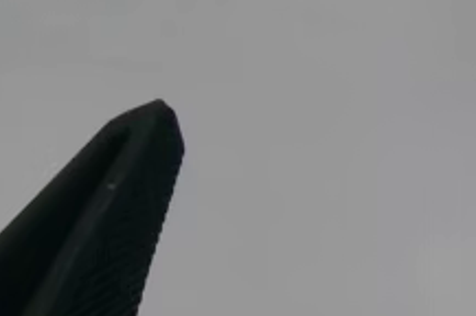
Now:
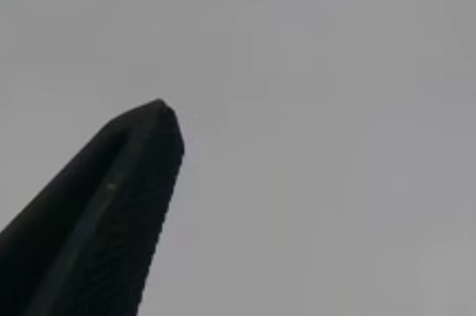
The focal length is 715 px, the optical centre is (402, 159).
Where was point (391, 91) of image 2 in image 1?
[393, 92]
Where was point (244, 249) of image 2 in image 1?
[246, 250]
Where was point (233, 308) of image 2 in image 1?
[235, 309]
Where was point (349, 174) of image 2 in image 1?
[351, 175]
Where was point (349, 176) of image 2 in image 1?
[351, 177]
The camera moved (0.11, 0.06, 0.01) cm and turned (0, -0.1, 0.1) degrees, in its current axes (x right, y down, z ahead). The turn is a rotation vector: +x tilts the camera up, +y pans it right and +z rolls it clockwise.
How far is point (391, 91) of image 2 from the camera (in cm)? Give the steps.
Match in image 1: (393, 92)
Lens distortion: small
Without the rotation = (393, 92) rotated by (0, 0.1, -0.1) degrees = (394, 92)
Shift in x = 394 - 391 = 3 px, too small to triangulate
Depth by eye ~ 34.8 cm
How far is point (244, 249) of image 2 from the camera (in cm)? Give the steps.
Match in image 1: (246, 250)
Lens distortion: small
Without the rotation = (246, 250) rotated by (0, 0.1, -0.1) degrees = (247, 250)
Shift in x = 247 - 244 = 3 px, too small to triangulate
Depth by eye ~ 26.9 cm
